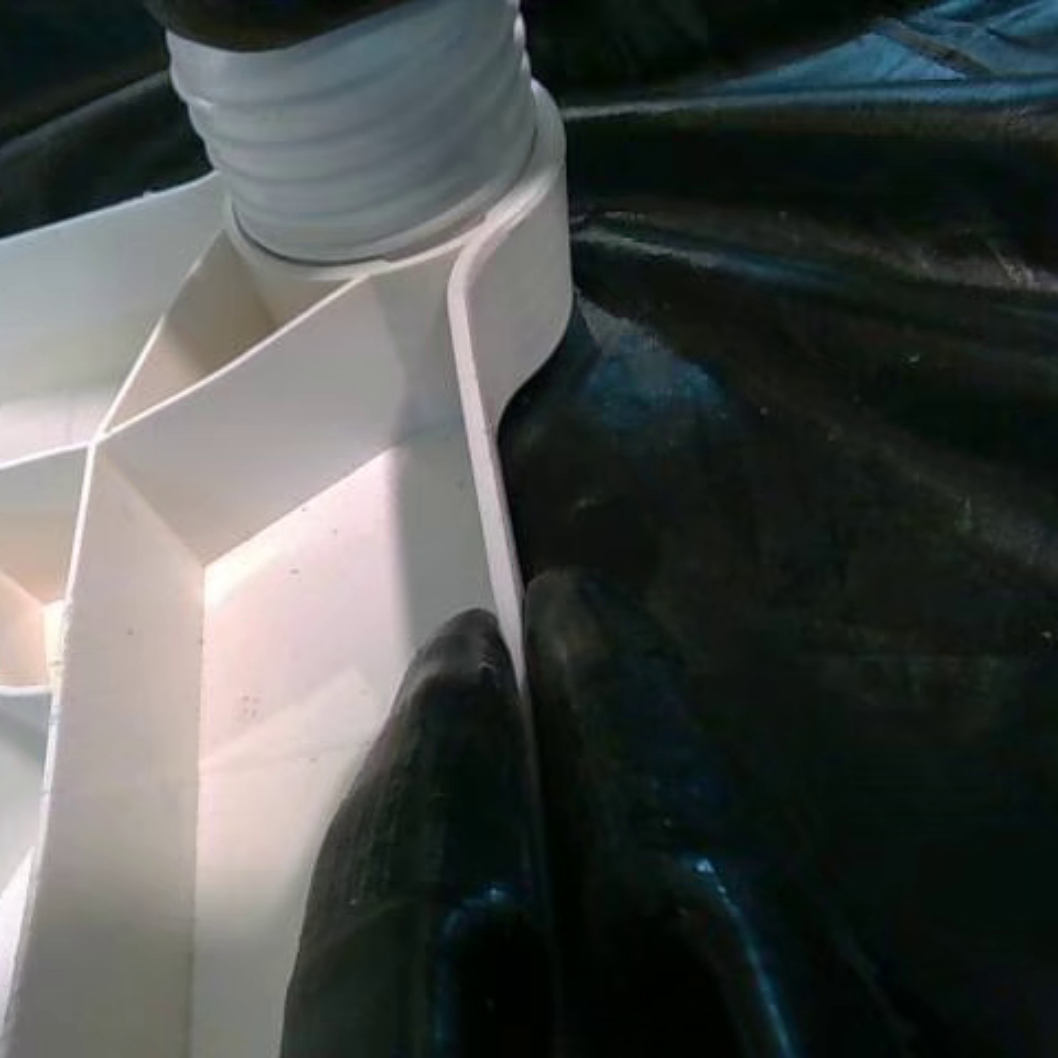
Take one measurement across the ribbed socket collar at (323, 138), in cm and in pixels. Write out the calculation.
Physical size ≈ 4.9 cm
Endpoints: (208, 155), (533, 110)
Size in pixels = √((533 - 208)² + (155 - 110)²) = 328 px
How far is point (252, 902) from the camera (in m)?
0.118
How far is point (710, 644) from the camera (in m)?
0.122
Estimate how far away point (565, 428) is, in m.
0.150
